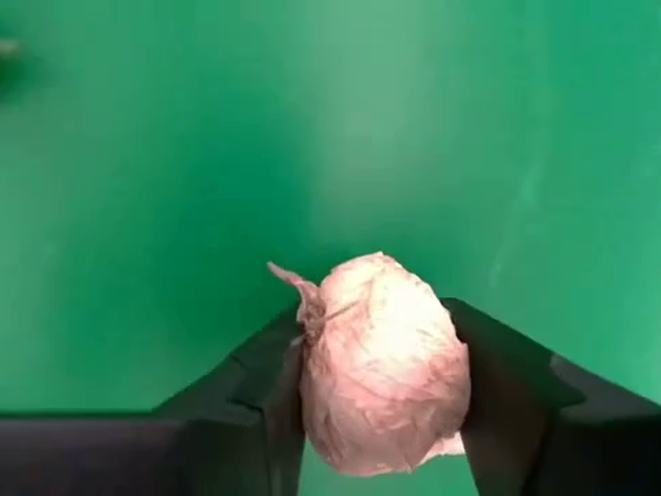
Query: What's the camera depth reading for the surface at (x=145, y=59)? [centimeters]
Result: 10.0cm.
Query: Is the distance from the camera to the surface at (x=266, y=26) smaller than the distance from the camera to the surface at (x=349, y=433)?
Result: No.
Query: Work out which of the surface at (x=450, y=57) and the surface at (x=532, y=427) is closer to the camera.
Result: The surface at (x=532, y=427).
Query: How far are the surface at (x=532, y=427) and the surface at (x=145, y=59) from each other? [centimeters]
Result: 10.5cm.
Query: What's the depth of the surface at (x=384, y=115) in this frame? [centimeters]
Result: 11.2cm.
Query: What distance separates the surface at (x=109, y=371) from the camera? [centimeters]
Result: 11.0cm.
